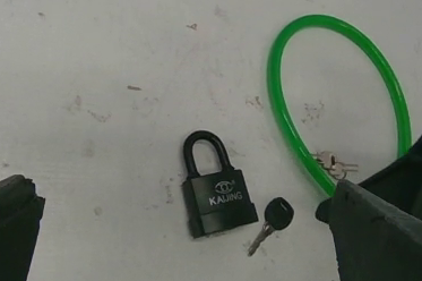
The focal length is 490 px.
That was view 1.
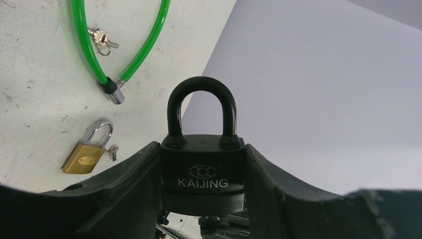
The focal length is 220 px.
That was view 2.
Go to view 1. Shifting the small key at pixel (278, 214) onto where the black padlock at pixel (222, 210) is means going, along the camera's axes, 5 centimetres to the left, 1 centimetre up and 5 centimetres back.
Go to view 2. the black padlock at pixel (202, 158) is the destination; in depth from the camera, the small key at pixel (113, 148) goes closer
